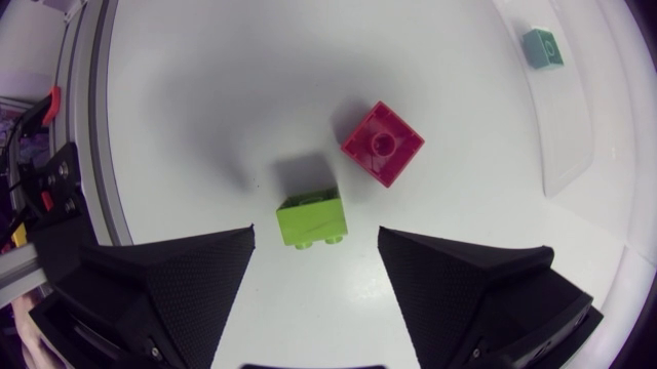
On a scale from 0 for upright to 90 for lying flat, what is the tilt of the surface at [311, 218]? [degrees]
89°
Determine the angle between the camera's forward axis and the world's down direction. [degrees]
9°
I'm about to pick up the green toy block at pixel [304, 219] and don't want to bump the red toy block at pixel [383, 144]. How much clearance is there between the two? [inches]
0.7 in
